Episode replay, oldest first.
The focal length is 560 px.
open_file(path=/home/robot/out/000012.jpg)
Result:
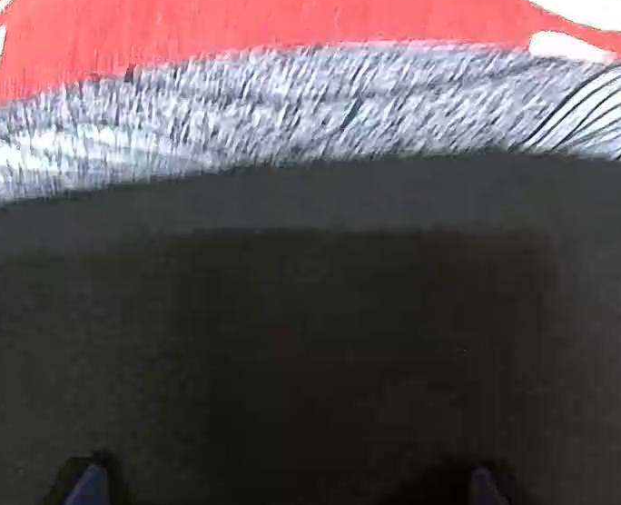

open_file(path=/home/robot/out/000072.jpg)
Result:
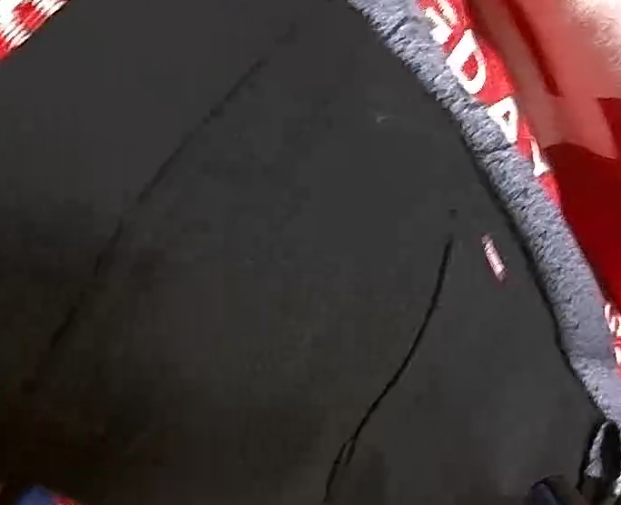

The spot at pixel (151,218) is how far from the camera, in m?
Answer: about 0.117 m
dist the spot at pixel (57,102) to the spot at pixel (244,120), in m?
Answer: about 0.045 m
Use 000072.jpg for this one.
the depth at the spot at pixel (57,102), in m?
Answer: about 0.106 m
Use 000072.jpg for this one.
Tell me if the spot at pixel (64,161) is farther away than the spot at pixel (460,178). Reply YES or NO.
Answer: NO
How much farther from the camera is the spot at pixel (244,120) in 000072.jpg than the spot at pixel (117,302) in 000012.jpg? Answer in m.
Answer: 0.021 m
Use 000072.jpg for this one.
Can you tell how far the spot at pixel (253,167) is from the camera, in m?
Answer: about 0.132 m
